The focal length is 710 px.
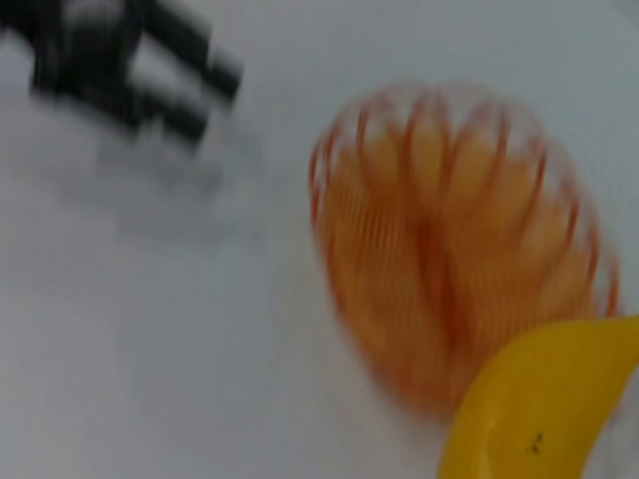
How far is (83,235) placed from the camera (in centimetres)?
38.2

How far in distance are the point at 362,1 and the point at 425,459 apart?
1.212 ft

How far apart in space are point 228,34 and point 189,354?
0.271 meters

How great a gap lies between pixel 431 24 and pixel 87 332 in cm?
34.1

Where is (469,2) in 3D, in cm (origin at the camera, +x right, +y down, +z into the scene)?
(11.7, -18.5, 55.9)

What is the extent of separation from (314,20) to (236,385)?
31.0 centimetres

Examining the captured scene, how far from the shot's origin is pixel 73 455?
30.1 centimetres

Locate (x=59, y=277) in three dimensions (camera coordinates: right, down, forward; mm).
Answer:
(-129, 19, 363)

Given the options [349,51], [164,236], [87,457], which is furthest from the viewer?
[349,51]

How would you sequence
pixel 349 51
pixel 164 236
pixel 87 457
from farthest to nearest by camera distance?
pixel 349 51, pixel 164 236, pixel 87 457

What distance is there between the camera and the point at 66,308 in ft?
1.151

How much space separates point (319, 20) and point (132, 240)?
0.242 m

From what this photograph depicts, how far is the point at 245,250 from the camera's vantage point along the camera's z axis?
15.06 inches

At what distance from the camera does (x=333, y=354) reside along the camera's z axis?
34.0cm

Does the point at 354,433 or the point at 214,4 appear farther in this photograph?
the point at 214,4

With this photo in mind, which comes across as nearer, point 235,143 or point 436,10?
point 235,143

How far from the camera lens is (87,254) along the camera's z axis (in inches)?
14.71

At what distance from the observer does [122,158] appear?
427mm

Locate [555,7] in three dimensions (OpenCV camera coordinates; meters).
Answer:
(0.185, -0.182, 0.562)

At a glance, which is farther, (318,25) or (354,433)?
(318,25)

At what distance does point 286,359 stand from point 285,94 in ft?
0.680

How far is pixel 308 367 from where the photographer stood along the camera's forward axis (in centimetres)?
33.3

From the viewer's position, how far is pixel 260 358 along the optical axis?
336mm
